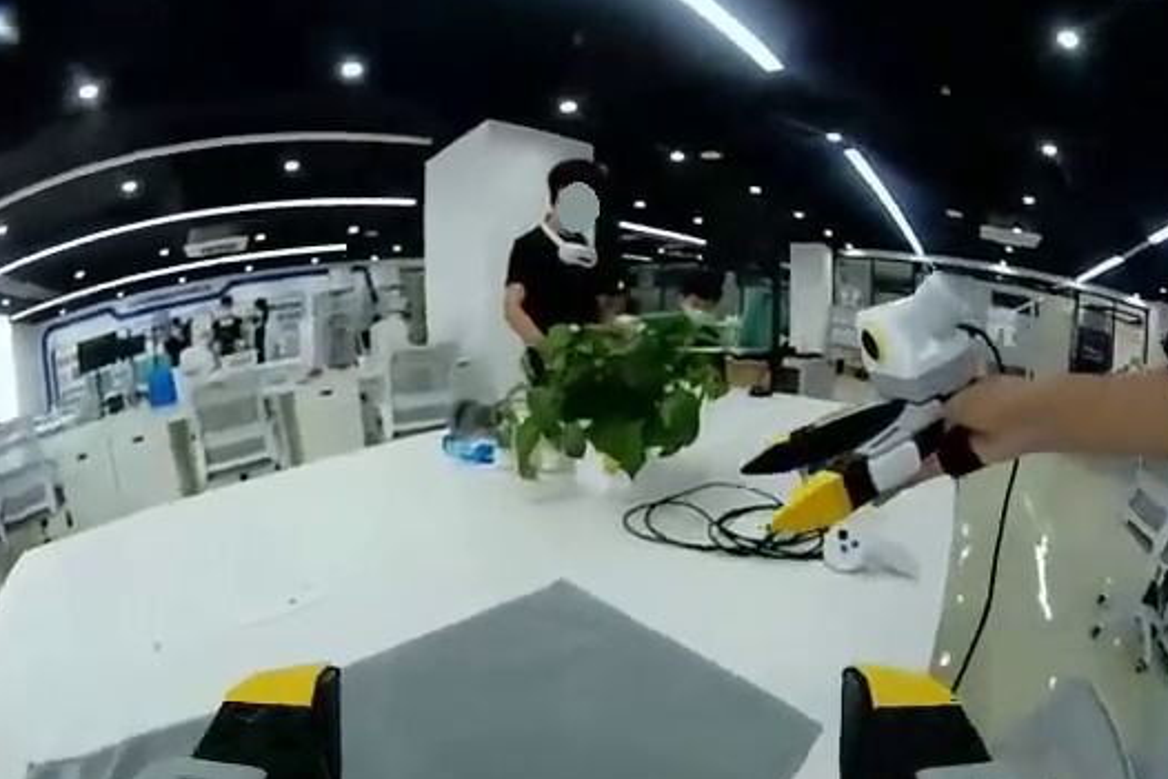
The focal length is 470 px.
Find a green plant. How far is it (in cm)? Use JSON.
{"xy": [622, 387], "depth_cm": 68.9}
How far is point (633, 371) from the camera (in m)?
0.677
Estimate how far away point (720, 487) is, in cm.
82.0
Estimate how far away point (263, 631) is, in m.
0.394
